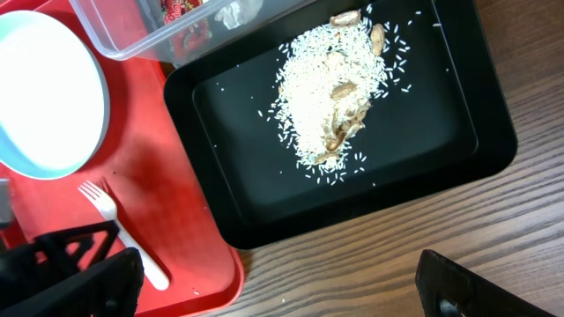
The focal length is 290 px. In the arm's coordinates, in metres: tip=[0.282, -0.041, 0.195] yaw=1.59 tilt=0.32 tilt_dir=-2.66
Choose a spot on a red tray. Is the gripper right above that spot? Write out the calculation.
Red tray: pixel (139, 159)
Going straight down, the gripper lands at: (309, 164)
Gap right in the picture ~ -0.195 m
Gap up in the picture ~ 0.000 m
Picture right, in the arm's axes = (cos(yaw), sin(yaw)) = (cos(1.59), sin(1.59)) = (-0.019, 1.000)
Picture up, in the arm's axes = (-sin(yaw), cos(yaw)) = (-1.000, -0.019)
Move = gap right * picture right + gap up * picture up = -0.195 * (-0.019, 1.000) + 0.000 * (-1.000, -0.019) = (0.004, -0.195) m
Target = tip + move = (0.282, -0.041) + (0.004, -0.195) = (0.286, -0.236) m
Distance to move = sqrt(0.004**2 + (-0.195)**2) = 0.195 m
Lined up (within 0.02 m)? 0.195 >= 0.02, so no
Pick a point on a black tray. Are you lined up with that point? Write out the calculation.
Black tray: pixel (437, 140)
Going straight down, the gripper lands at: (309, 164)
Gap right in the picture ~ 0.121 m
Gap up in the picture ~ 0.027 m
Picture right, in the arm's axes = (cos(yaw), sin(yaw)) = (cos(1.59), sin(1.59)) = (-0.019, 1.000)
Picture up, in the arm's axes = (-sin(yaw), cos(yaw)) = (-1.000, -0.019)
Move = gap right * picture right + gap up * picture up = 0.121 * (-0.019, 1.000) + 0.027 * (-1.000, -0.019) = (-0.029, 0.120) m
Target = tip + move = (0.282, -0.041) + (-0.029, 0.120) = (0.253, 0.079) m
Distance to move = sqrt((-0.029)**2 + 0.120**2) = 0.123 m
Lined up (within 0.02 m)? 0.123 >= 0.02, so no
